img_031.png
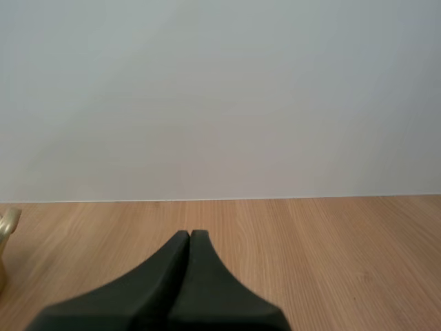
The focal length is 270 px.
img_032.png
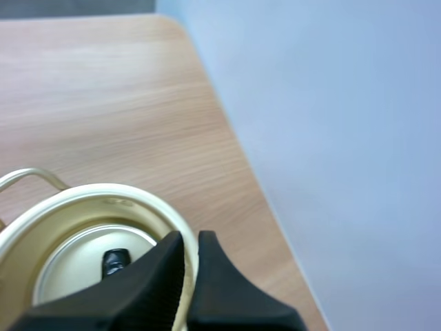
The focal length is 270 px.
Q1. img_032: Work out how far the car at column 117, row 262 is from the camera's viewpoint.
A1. 24.6 centimetres.

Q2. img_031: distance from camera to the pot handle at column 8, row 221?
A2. 25.5 centimetres.

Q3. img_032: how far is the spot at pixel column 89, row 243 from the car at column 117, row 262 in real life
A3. 3.8 centimetres.

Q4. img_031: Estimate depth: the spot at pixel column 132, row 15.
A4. 32.7 centimetres.

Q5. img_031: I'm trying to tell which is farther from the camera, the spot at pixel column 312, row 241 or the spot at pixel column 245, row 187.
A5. The spot at pixel column 245, row 187.

